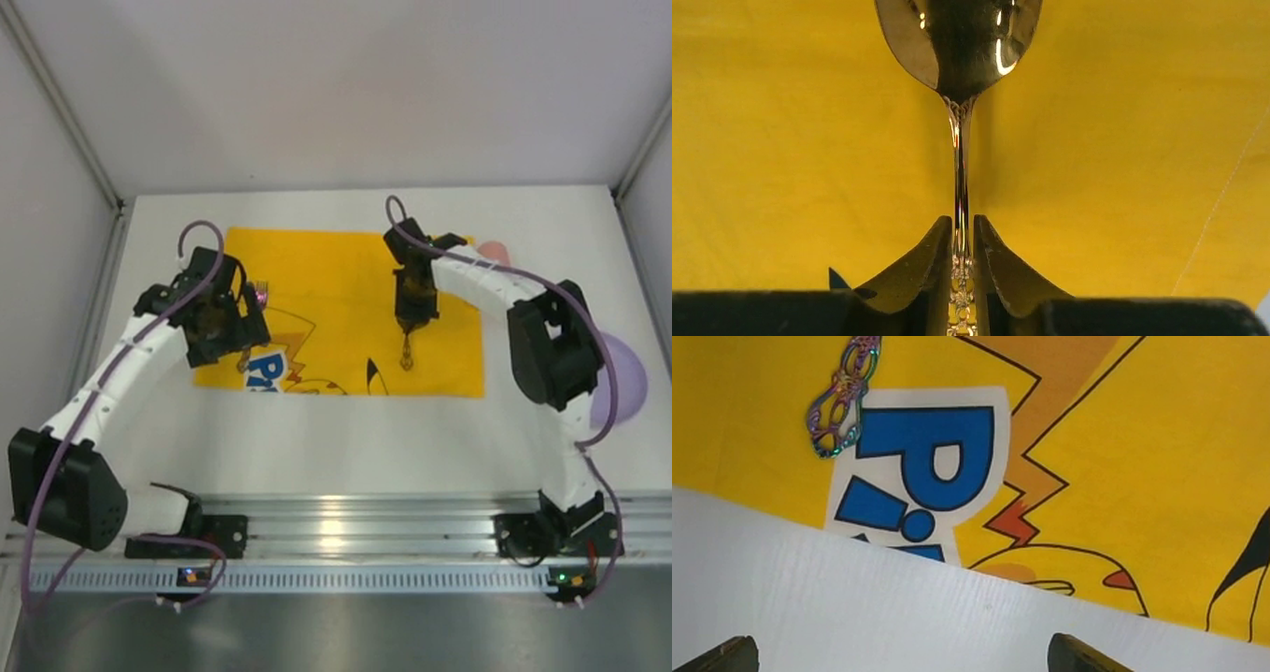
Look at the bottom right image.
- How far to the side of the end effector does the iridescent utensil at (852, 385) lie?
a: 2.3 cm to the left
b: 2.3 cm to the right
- a: 2.3 cm to the left
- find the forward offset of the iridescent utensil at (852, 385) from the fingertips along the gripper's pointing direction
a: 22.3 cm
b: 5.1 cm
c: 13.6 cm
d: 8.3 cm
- c: 13.6 cm
